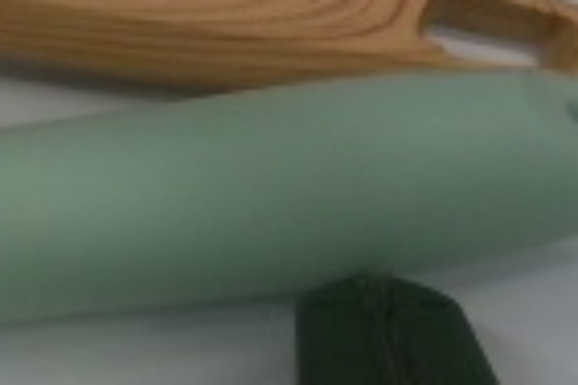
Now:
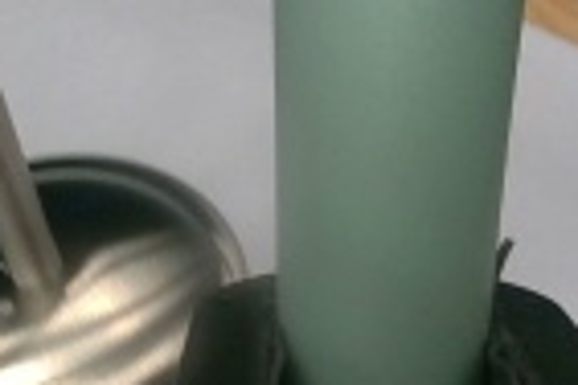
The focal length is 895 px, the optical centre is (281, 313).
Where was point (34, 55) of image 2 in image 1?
out of view
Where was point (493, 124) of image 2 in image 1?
moved
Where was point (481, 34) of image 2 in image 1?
moved
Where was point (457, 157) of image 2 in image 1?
moved
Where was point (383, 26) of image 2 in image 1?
out of view
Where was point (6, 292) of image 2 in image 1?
out of view
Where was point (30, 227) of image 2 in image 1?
out of view
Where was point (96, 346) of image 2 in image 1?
out of view
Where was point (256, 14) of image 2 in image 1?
out of view
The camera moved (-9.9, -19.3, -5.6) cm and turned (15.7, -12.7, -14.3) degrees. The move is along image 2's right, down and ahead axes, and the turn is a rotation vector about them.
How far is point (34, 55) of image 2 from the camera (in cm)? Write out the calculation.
Match in image 1: out of view, so can't triangulate
Estimated depth ≈ 41.9 cm
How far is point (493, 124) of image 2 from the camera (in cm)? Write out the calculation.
Match in image 1: it moved, so can't triangulate
Estimated depth ≈ 8.3 cm
